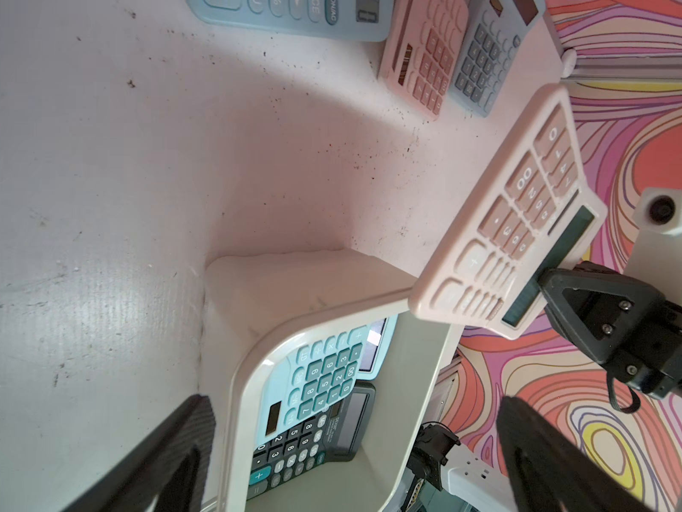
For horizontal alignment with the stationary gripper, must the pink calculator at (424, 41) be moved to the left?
Yep.
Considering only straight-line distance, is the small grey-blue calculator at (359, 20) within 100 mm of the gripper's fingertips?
Nope.
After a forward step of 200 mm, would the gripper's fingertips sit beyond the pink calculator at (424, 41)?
Nope.
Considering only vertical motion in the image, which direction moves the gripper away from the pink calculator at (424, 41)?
down
